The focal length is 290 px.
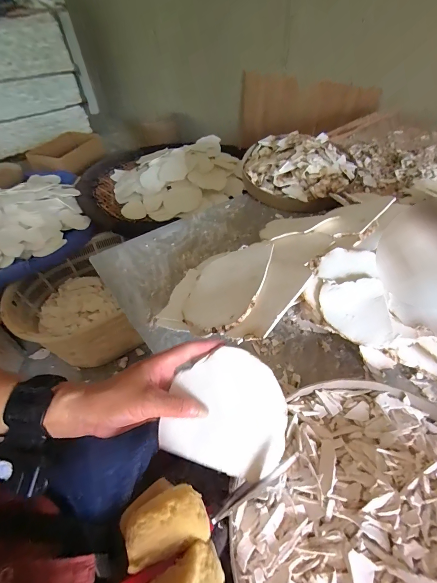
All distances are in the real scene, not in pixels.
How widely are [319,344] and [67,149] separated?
198.5 centimetres

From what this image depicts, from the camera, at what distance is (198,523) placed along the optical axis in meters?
0.211

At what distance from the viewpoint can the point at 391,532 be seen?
0.894ft

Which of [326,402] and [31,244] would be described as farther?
[31,244]

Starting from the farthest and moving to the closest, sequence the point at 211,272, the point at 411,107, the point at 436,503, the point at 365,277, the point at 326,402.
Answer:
the point at 411,107 → the point at 211,272 → the point at 365,277 → the point at 326,402 → the point at 436,503

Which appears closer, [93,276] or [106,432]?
[106,432]

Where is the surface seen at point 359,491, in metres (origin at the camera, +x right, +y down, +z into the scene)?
(0.145, 0.205, 0.300)

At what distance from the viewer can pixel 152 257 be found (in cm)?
61.7

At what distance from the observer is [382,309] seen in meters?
0.398

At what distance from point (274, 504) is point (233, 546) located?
0.056m

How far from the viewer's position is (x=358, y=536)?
27.8cm

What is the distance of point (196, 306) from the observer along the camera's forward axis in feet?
1.498

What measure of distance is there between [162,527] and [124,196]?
130.6 centimetres

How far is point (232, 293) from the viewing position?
437 mm

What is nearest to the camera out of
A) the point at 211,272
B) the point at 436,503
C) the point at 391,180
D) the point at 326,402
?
the point at 436,503

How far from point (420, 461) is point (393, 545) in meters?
0.090

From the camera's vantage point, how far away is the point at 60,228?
1125mm

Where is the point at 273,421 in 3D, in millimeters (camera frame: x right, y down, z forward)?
(55, 129, 289)

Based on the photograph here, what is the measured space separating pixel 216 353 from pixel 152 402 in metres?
0.085

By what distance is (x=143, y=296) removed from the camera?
1.837 feet

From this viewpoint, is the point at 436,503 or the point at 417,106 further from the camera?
the point at 417,106

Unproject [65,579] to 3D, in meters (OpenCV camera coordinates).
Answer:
(-0.149, 0.280, 0.285)

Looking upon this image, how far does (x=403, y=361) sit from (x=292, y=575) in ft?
0.973
